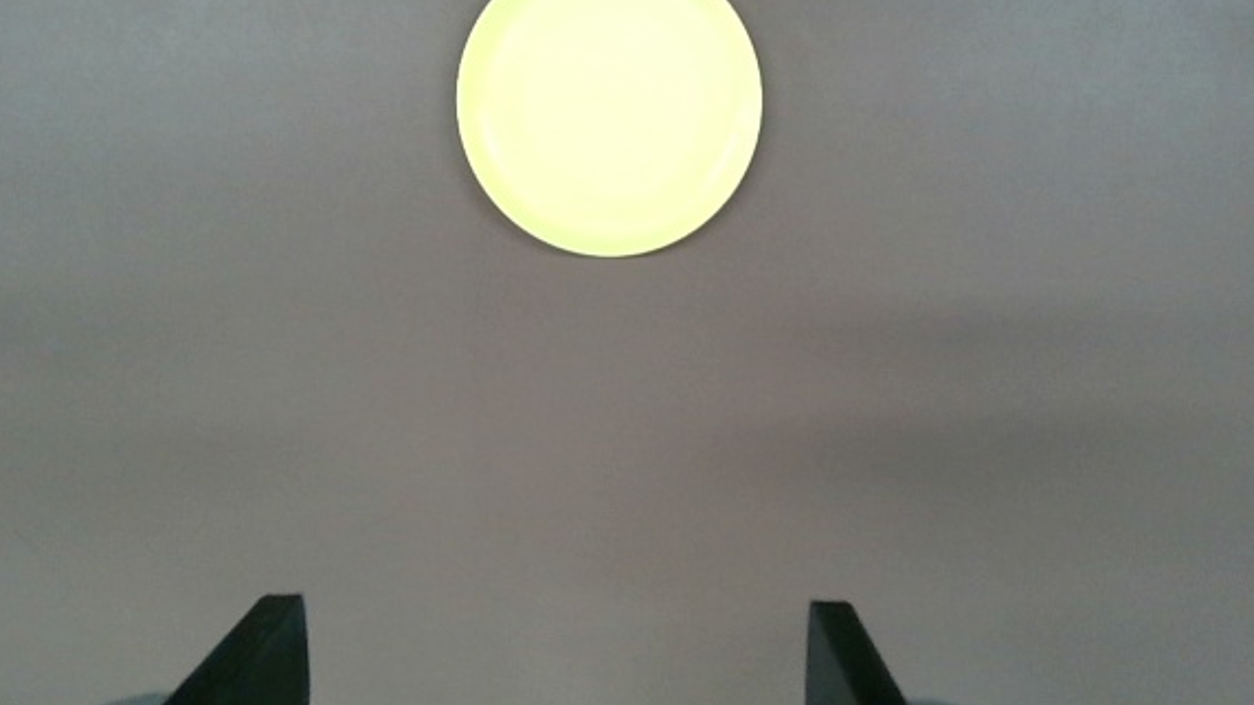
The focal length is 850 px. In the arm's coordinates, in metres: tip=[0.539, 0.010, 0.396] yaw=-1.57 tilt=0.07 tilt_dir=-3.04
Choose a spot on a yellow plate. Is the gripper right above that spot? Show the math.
Yellow plate: pixel (609, 95)
Spot straight below the gripper: (594, 290)
Error right in the image ≈ 0.011 m
Error up in the image ≈ 0.122 m
Image right, in the arm's axes = (cos(yaw), sin(yaw)) = (cos(-1.57), sin(-1.57)) = (0.001, -1.000)
Image up, in the arm's axes = (-sin(yaw), cos(yaw)) = (1.000, 0.001)
Move = error right × image right + error up × image up = 0.011 × (0.001, -1.000) + 0.122 × (1.000, 0.001) = (0.122, -0.011) m
Goal = tip + move = (0.539, 0.010) + (0.122, -0.011) = (0.661, -0.001) m
Length of the move = √(0.122² + (-0.011)²) = 0.122 m
Lined up (within 0.02 m)? 0.122 ≥ 0.02, so no
